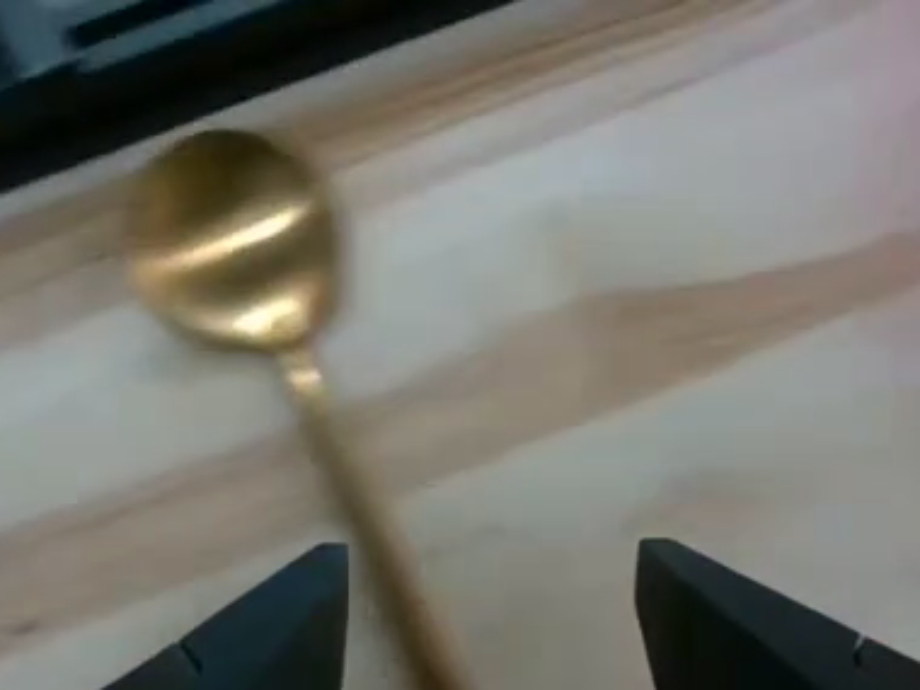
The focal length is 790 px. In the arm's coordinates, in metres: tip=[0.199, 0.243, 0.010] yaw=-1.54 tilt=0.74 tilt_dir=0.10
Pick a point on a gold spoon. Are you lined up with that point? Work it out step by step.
Gold spoon: pixel (236, 243)
Where the gripper would land if it went straight down: (501, 606)
Offset right in the image ≈ -0.046 m
Offset up in the image ≈ 0.064 m
Image right, in the arm's axes = (cos(yaw), sin(yaw)) = (cos(-1.54), sin(-1.54)) = (0.031, -1.000)
Image up, in the arm's axes = (-sin(yaw), cos(yaw)) = (1.000, 0.031)
Move = offset right × image right + offset up × image up = -0.046 × (0.031, -1.000) + 0.064 × (1.000, 0.031) = (0.063, 0.048) m
New position = tip + move = (0.199, 0.243) + (0.063, 0.048) = (0.262, 0.291) m
Length of the move = √(0.063² + 0.048²) = 0.079 m
Lined up (within 0.02 m)? 0.079 ≥ 0.02, so no
